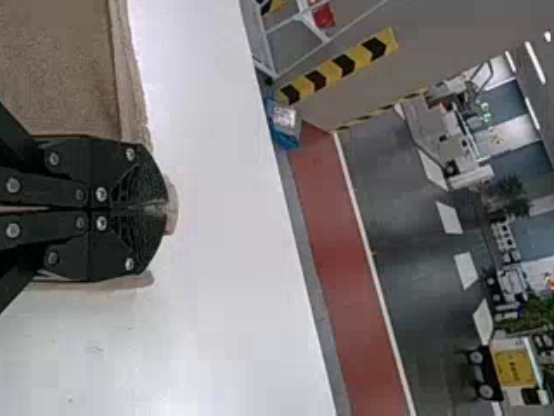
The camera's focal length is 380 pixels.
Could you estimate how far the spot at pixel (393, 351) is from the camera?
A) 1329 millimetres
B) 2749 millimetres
B)

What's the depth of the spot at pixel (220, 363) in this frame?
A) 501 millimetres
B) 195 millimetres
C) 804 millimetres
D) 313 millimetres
D)

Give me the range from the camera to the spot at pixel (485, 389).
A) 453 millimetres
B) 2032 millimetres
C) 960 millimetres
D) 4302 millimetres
D)

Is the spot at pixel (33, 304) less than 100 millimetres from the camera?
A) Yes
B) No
B)

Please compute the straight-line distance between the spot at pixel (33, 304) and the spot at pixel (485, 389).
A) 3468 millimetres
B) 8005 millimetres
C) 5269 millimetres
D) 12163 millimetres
C)

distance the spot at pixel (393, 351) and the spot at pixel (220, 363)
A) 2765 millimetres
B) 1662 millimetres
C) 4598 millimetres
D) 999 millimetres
A)

